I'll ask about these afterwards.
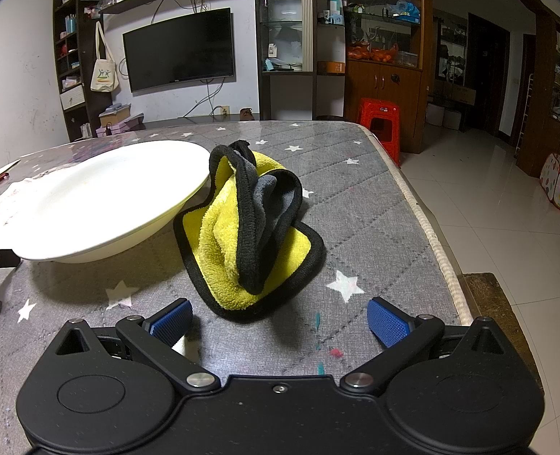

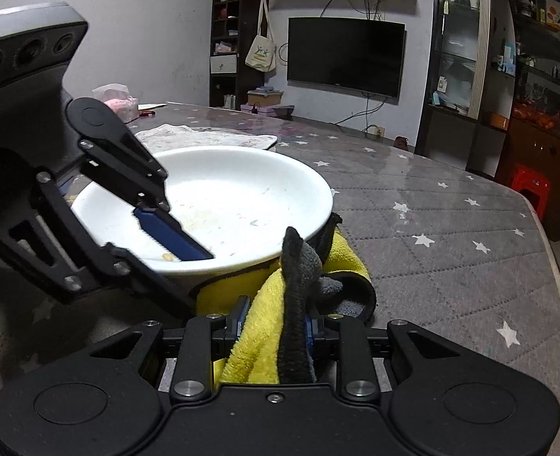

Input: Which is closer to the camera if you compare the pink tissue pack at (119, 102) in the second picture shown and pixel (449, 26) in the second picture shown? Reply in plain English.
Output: The pink tissue pack at (119, 102) in the second picture shown, by the look of it.
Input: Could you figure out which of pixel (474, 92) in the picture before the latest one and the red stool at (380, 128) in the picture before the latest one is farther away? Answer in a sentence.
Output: Pixel (474, 92) in the picture before the latest one is the farther one.
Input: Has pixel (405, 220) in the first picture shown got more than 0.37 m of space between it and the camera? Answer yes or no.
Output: no
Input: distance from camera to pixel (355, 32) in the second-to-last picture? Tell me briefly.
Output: 1.80 m, roughly.
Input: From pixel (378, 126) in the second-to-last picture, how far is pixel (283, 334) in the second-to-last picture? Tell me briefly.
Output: Somewhere around 2.03 m.
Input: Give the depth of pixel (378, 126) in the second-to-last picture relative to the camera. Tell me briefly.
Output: 1.84 m, roughly.
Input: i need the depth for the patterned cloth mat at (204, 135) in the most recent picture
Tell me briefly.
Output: 0.54 m.
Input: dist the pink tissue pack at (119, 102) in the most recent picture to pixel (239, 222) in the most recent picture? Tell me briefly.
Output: Best guess: 0.62 m.
